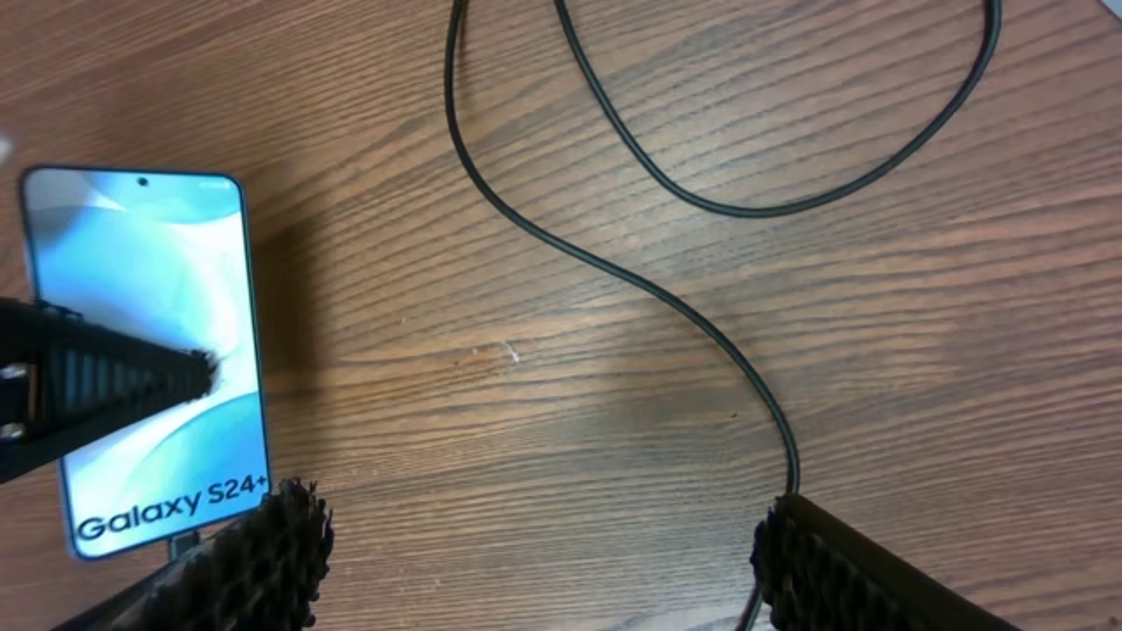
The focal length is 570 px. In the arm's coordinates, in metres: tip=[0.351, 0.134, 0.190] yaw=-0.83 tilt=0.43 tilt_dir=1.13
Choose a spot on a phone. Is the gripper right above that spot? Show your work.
Phone: at (137, 237)
Spot straight below the gripper: (626, 370)
Gap right in the picture ≈ -0.195 m
Gap up in the picture ≈ 0.061 m
Picture right, in the arm's axes = (cos(yaw), sin(yaw)) = (cos(-0.83), sin(-0.83)) = (0.675, -0.738)
Picture up, in the arm's axes = (-sin(yaw), cos(yaw)) = (0.738, 0.675)
Move = gap right × picture right + gap up × picture up = -0.195 × (0.675, -0.738) + 0.061 × (0.738, 0.675) = (-0.087, 0.185) m
New position = tip + move = (0.351, 0.134) + (-0.087, 0.185) = (0.264, 0.319) m
Distance to move = √((-0.087)² + 0.185²) = 0.204 m
Lined up (within 0.02 m)? 0.204 ≥ 0.02, so no
